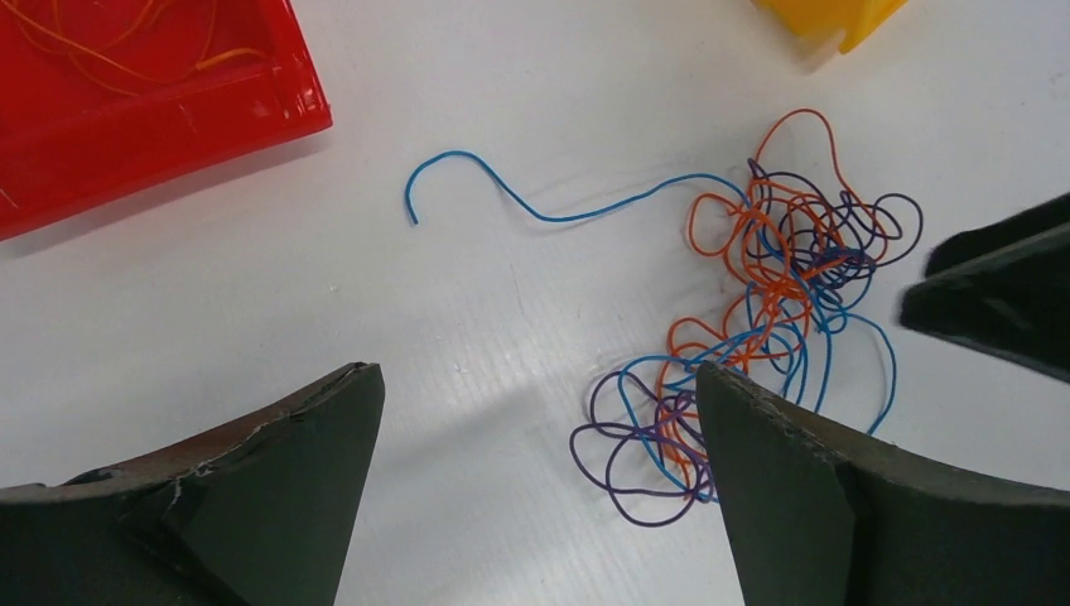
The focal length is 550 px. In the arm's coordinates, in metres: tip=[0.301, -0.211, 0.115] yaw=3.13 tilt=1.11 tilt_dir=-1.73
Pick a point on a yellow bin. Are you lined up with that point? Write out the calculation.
Yellow bin: pixel (856, 24)
Where the gripper would land if it went straight down: (480, 394)
Gap right in the picture ≈ 0.185 m
Gap up in the picture ≈ 0.190 m
Picture right, in the arm's axes = (cos(yaw), sin(yaw)) = (cos(3.13), sin(3.13)) = (-1.000, 0.012)
Picture up, in the arm's axes = (-sin(yaw), cos(yaw)) = (-0.012, -1.000)
Move = gap right × picture right + gap up × picture up = 0.185 × (-1.000, 0.012) + 0.190 × (-0.012, -1.000) = (-0.187, -0.188) m
Target = tip + move = (0.301, -0.211) + (-0.187, -0.188) = (0.114, -0.399) m
Distance to move = √((-0.187)² + (-0.188)²) = 0.265 m
Lined up (within 0.02 m)? 0.265 ≥ 0.02, so no
